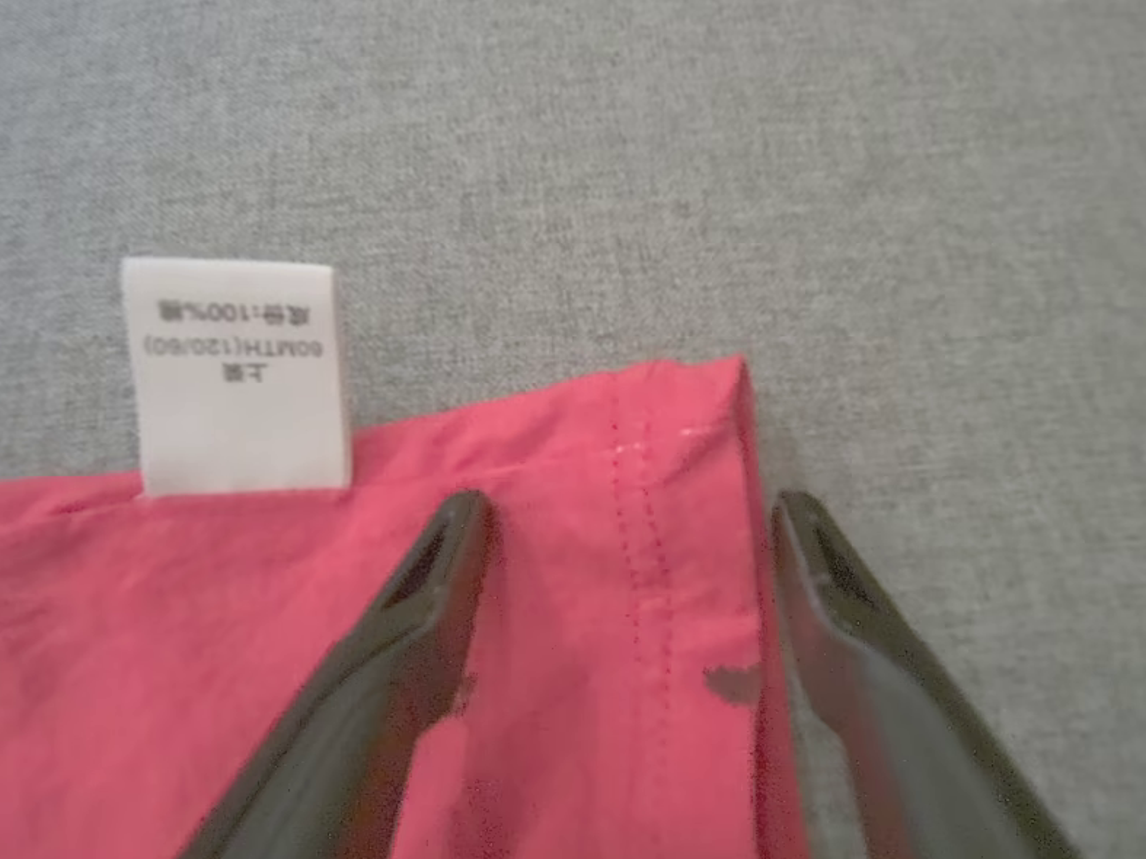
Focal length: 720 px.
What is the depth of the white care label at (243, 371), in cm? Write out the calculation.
Actual size: about 2.9 cm
Edge pixels: (132, 377), (340, 367)
Size in pixels = sqrt((340 - 132)^2 + (377 - 367)^2) = 208 px
Distance = focal length * actual size / size in pixels = 720 * 2.9 / 208 = 10.0 cm
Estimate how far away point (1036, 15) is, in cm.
15.0
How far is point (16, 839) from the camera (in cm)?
9.9
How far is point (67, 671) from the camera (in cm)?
10.6
